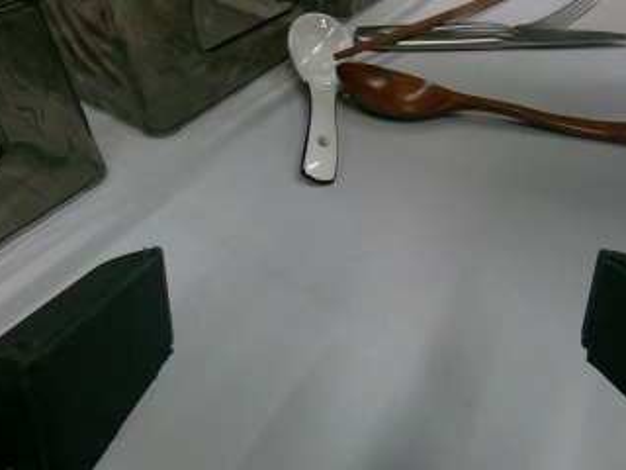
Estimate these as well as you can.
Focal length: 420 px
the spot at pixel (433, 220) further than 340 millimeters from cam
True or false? false
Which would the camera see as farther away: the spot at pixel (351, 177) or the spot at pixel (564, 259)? Probably the spot at pixel (351, 177).
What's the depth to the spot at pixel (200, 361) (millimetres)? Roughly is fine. The camera is 143 millimeters from the spot at pixel (200, 361).
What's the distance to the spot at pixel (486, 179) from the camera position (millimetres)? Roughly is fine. I'd say 210 millimeters.
